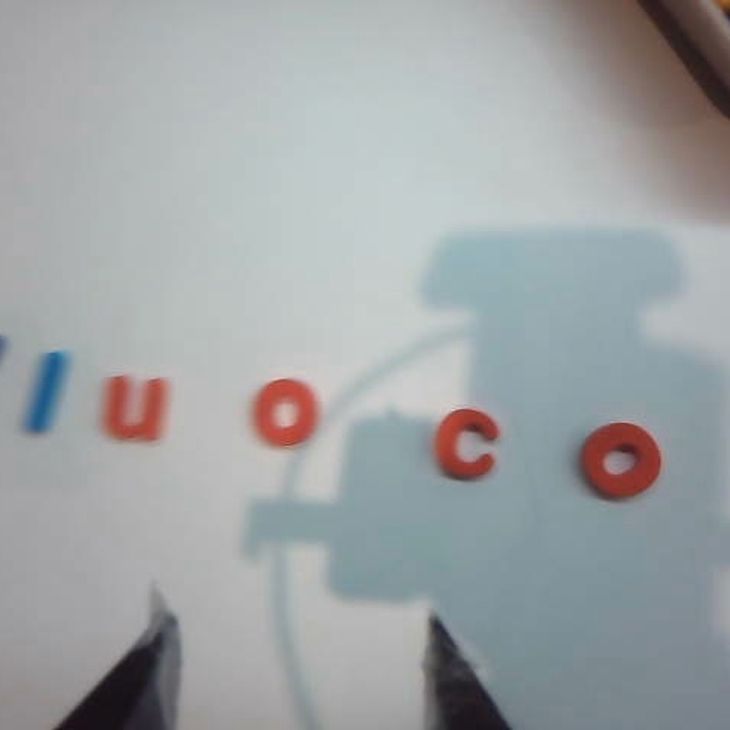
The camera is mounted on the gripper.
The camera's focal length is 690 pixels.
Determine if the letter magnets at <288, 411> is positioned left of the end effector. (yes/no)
Yes
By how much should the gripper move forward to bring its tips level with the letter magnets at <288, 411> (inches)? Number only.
5.9
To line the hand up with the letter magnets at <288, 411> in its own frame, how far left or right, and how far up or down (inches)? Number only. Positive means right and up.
(-0.9, -2.7)
